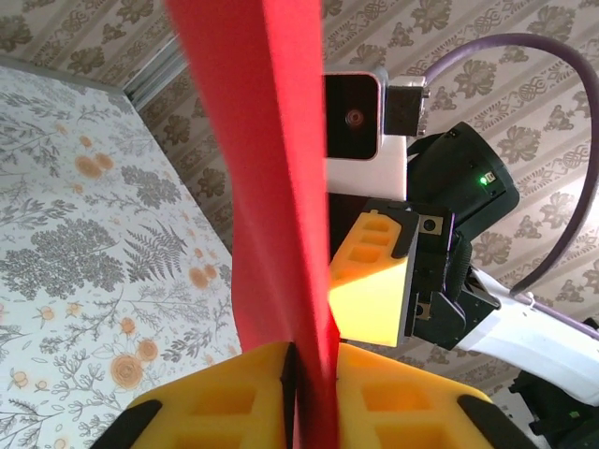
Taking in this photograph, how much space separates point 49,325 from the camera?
368 mm

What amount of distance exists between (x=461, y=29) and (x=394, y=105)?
23.56 inches

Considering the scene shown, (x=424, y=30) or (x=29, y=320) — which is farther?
(x=424, y=30)

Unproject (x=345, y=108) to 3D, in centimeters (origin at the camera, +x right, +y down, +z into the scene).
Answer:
(2.1, -5.5, 17.4)

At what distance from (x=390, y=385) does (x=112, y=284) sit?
0.470 m

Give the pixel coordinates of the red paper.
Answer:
(272,187)

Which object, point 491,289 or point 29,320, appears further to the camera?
point 29,320

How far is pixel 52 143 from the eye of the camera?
0.506 meters

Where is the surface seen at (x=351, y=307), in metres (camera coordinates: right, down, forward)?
(0.016, 0.027, 0.120)

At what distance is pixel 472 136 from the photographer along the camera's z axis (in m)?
0.232

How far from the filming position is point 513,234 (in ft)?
2.201

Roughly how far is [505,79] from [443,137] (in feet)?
1.655

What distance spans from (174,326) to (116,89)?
1.658 feet

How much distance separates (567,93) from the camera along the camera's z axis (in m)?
0.609

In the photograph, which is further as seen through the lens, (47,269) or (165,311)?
(165,311)

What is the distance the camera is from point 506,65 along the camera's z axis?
2.057 ft

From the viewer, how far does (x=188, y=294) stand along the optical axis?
571mm

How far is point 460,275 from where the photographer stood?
0.865 feet
